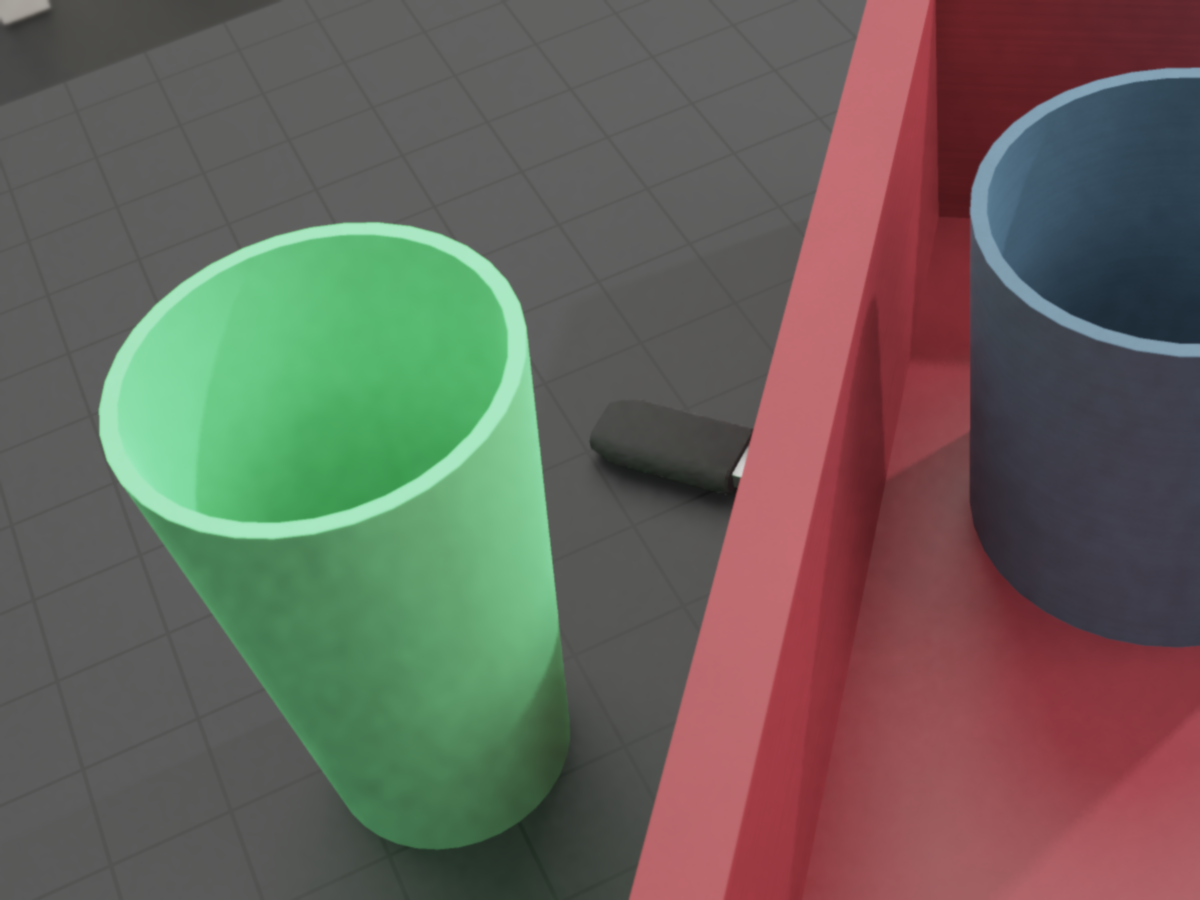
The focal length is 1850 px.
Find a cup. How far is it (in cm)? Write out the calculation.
Pixel: (398, 581)
Edge pixels: (229, 637), (536, 422)
Span in the image = sqrt((536 - 229)**2 + (637 - 422)**2) = 375 px
Physical span ~ 6.6 cm
Depth = focal length * physical span / span in the image = 1850 * 6.6 / 375 = 32.6 cm
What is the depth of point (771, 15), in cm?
54.4
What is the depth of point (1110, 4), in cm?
41.2
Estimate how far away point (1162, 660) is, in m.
0.37
